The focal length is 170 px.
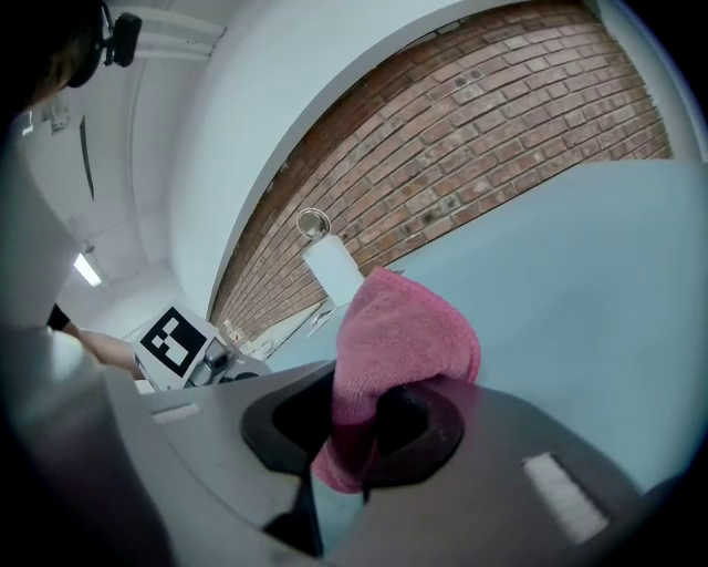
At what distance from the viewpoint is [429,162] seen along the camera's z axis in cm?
46.5

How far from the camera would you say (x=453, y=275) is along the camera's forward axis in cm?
27.4

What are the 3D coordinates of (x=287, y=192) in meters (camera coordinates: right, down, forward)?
(-0.346, -0.434, 0.742)

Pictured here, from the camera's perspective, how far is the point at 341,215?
2.234 ft

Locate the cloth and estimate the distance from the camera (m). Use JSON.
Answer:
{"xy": [403, 333], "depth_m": 0.085}

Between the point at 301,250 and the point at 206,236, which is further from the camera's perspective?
the point at 206,236

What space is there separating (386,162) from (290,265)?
724 mm

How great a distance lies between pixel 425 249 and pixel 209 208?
1343 mm

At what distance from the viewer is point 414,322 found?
8.8 centimetres

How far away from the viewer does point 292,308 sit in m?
1.091

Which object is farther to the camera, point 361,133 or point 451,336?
point 361,133

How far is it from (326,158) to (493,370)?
0.793 metres

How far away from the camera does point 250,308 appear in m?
1.410

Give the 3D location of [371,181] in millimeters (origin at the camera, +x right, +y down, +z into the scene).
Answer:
(54, -369, 574)

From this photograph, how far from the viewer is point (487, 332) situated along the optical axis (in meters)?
0.133

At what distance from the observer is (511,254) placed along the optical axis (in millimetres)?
199

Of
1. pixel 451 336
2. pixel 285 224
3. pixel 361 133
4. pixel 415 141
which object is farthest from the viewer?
pixel 285 224

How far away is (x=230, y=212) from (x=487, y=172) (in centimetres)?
120.1
